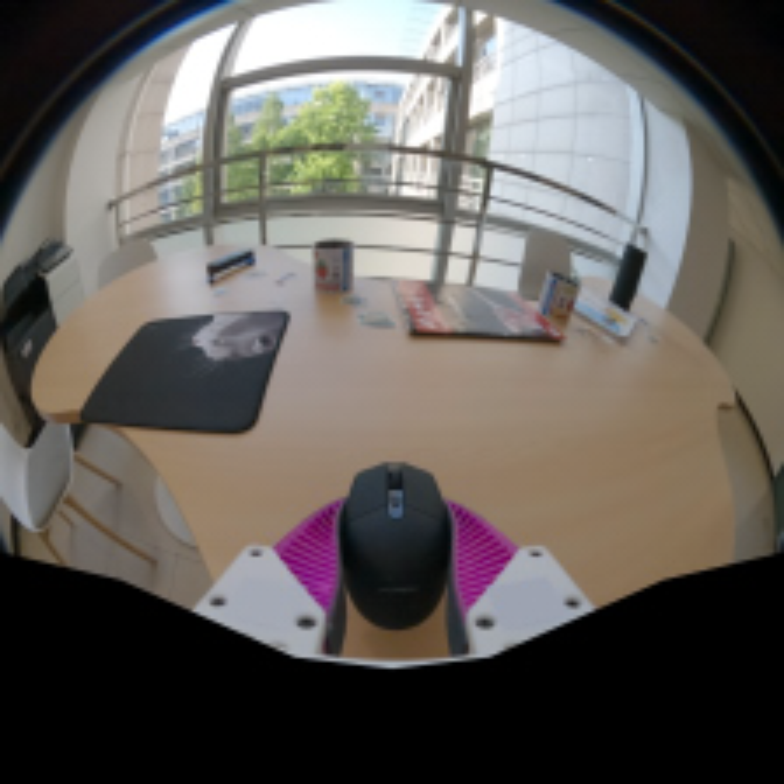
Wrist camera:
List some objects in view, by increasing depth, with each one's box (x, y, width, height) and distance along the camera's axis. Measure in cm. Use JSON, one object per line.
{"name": "black mouse pad", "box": [80, 312, 210, 122], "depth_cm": 32.4}
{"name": "white chair", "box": [154, 476, 42, 70], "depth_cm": 88.8}
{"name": "white chair", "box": [518, 228, 52, 73], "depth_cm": 131.3}

